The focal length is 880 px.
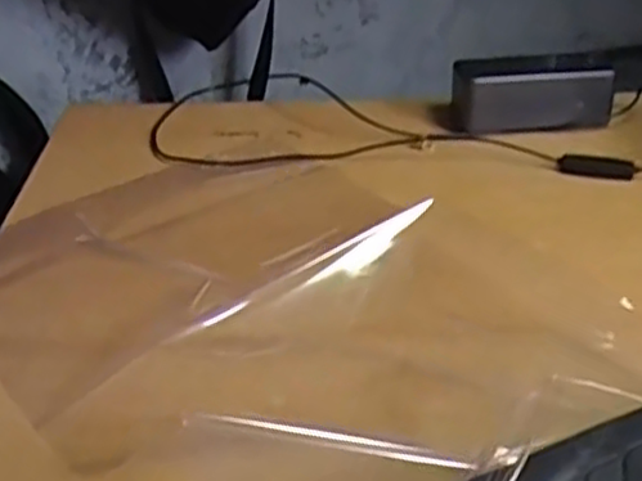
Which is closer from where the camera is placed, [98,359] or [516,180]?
[98,359]

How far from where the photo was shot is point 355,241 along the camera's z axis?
1.851 ft

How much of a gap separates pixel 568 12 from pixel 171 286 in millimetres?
939

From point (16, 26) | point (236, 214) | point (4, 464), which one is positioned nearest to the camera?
point (4, 464)

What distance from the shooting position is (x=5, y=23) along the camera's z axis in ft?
4.134

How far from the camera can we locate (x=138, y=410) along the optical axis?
1.555 ft

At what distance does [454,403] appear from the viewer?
1.577 feet

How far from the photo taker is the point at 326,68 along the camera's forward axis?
4.334 ft

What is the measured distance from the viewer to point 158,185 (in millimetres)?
682

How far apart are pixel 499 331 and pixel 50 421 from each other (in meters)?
0.257

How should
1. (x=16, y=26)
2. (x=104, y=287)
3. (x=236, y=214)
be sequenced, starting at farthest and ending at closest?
(x=16, y=26) → (x=236, y=214) → (x=104, y=287)

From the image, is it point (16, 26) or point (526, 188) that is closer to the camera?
point (526, 188)

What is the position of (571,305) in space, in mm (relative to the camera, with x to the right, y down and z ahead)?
(154, 40, 538)

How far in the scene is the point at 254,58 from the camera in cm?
127.5

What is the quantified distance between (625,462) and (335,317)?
0.182 meters

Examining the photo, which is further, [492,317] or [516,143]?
[516,143]

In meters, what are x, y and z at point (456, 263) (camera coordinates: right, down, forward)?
(0.086, 0.014, 0.563)

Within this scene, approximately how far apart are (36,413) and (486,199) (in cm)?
33.7

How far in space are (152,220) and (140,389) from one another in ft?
0.601

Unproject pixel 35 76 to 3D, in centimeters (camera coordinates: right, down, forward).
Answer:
(-42.0, -24.1, 131.4)

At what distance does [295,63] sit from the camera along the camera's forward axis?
4.281ft

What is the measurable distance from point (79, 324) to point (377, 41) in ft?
2.875

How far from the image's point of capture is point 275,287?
533 mm
